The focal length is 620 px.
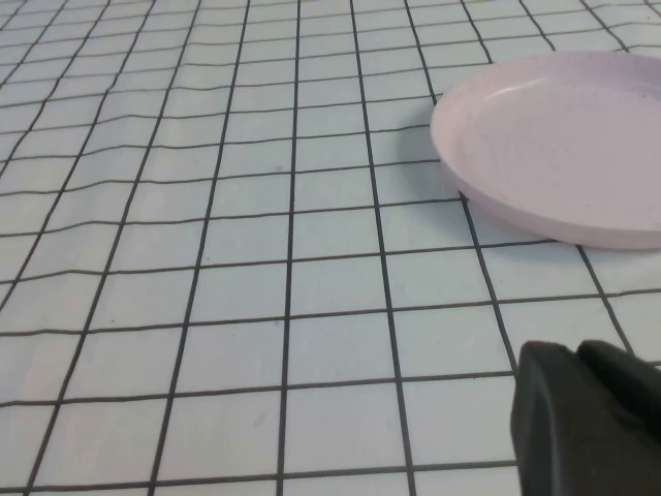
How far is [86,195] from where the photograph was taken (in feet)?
1.267

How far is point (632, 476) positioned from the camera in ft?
0.223

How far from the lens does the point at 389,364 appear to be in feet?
0.885

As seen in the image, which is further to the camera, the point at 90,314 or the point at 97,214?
the point at 97,214

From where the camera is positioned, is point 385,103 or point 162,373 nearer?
point 162,373

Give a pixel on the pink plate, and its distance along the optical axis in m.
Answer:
(558, 145), 0.373 m

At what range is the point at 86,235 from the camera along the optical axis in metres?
0.357

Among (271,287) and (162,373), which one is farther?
(271,287)

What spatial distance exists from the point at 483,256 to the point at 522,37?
0.257 m

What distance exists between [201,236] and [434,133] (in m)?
0.144

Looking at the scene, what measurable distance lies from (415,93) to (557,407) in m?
0.382

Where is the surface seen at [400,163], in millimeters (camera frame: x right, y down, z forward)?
(45, -56, 381)

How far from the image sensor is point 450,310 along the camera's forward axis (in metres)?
0.289

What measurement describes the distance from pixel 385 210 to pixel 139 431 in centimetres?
17.3

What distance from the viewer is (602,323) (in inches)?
10.84

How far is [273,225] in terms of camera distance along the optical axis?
13.69 inches

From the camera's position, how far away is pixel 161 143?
425 millimetres

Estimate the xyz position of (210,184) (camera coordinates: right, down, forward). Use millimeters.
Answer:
(-71, -44, 383)
